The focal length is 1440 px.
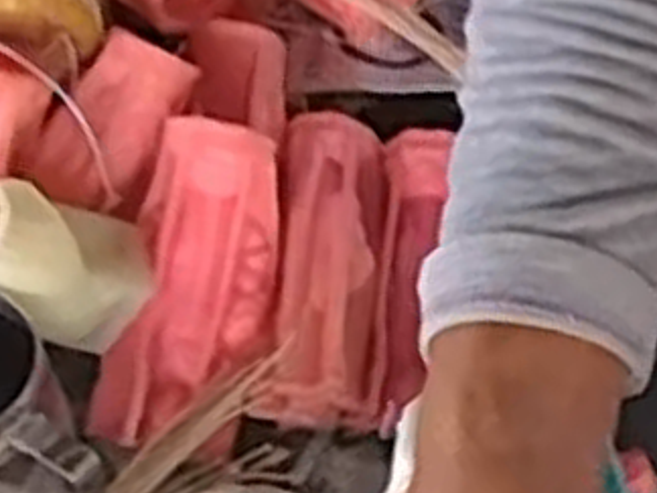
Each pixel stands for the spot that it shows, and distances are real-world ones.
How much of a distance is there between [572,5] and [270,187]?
297 millimetres

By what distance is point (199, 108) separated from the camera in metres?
0.699

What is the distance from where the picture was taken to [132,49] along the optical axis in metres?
0.685

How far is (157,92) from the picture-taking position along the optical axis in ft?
2.254

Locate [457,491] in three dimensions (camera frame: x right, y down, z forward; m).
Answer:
(0.031, 0.060, 0.346)

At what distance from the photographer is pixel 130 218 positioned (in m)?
0.698

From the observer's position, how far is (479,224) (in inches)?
15.14

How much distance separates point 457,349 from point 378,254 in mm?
316

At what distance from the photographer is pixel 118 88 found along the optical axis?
0.689 metres

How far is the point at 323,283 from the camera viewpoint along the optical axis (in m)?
0.676

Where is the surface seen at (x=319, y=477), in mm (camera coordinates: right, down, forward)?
(-4, 108, 671)

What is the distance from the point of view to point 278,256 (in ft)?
2.234

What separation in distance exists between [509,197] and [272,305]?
30.1 cm

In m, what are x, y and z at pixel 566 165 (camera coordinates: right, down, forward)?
(0.065, -0.022, 0.388)

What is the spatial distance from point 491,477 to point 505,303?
49mm

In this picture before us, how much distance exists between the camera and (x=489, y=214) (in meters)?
0.384
